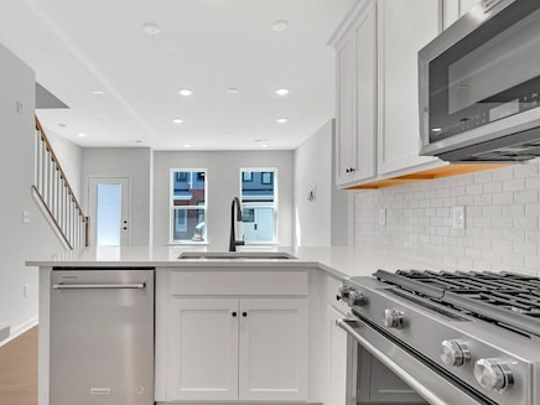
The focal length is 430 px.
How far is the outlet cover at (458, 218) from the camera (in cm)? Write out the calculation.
Edges: (459, 205), (459, 229)
Real size ≈ 11.2 cm
Apparent size = 229 - 205 = 24 px
Depth = focal length × real size / apparent size = 430 × 11.2 / 24 = 200.7 cm
